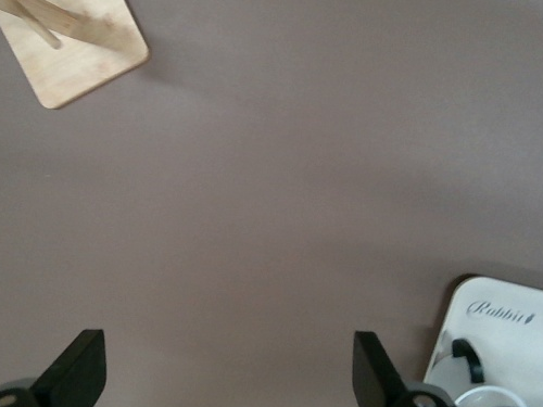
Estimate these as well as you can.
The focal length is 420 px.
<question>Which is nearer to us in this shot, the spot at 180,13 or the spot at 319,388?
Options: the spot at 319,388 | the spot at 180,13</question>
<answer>the spot at 180,13</answer>
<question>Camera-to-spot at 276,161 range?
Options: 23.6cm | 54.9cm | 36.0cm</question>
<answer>54.9cm</answer>
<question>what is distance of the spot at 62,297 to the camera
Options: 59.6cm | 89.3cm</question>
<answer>59.6cm</answer>
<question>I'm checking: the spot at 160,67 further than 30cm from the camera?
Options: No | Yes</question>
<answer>Yes</answer>
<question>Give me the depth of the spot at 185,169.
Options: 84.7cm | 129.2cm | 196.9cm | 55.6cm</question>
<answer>55.6cm</answer>
